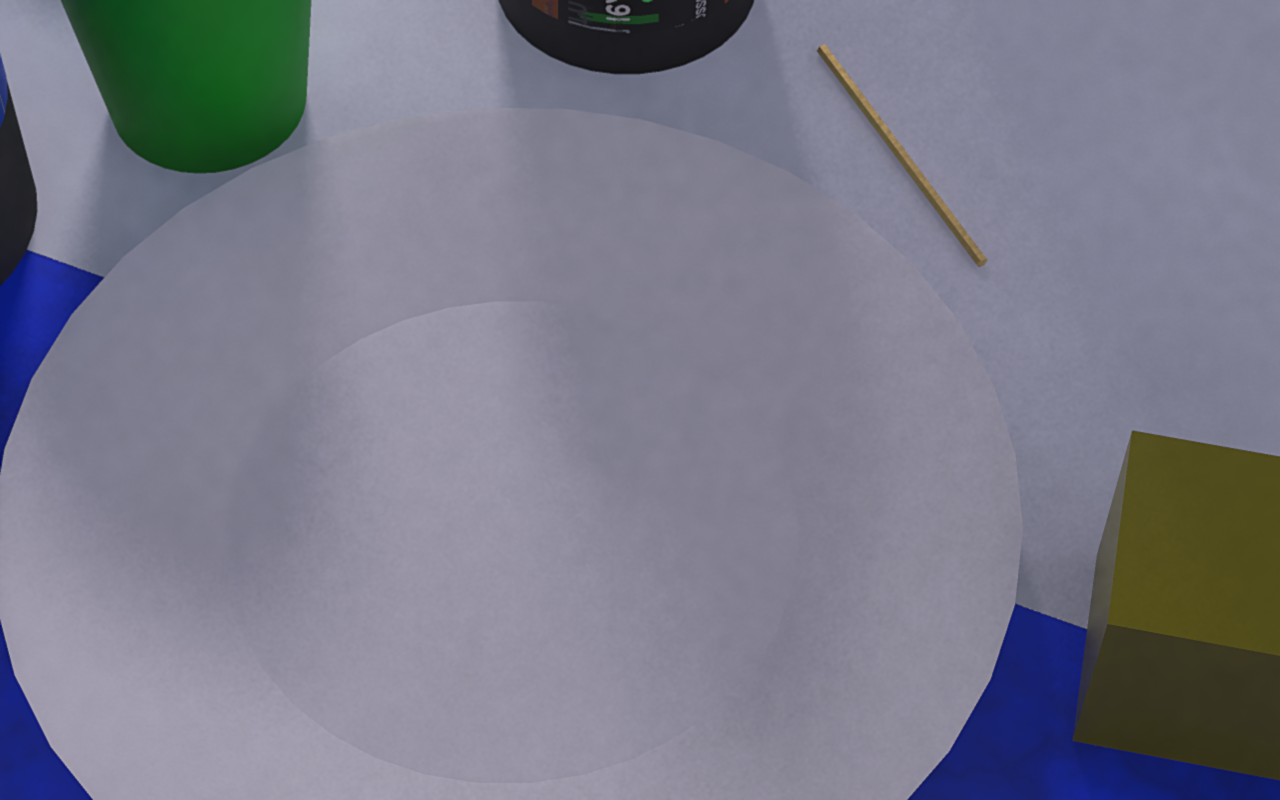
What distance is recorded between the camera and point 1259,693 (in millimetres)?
522

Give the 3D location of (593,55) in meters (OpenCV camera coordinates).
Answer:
(-0.012, -0.086, 0.657)

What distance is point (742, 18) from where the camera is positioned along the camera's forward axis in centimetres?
67.0

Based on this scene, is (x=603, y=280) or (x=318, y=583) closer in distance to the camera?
(x=318, y=583)

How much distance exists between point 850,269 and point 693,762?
128mm

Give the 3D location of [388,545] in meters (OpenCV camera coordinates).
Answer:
(-0.055, 0.032, 0.573)

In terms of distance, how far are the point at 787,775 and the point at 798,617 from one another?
43 millimetres

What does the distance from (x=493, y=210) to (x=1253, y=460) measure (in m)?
0.19

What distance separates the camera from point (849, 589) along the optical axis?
1.847 ft

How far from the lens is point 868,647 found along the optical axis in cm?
55.1

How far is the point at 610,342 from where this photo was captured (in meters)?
0.61

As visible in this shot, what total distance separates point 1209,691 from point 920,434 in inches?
3.58

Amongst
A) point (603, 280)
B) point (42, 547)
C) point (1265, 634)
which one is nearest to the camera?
point (1265, 634)

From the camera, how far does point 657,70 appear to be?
662 mm

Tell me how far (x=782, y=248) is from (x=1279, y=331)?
0.12 m

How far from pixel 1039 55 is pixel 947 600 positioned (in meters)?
0.18

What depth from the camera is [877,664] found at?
54.7cm

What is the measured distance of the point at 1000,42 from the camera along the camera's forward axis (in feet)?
2.20

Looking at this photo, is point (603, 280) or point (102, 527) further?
point (603, 280)

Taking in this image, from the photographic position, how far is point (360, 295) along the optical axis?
61.0 cm

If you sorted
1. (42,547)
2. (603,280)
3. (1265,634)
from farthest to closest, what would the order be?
(603,280)
(42,547)
(1265,634)

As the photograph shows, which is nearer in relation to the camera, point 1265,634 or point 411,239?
point 1265,634

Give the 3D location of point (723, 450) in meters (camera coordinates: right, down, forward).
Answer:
(0.019, 0.011, 0.589)
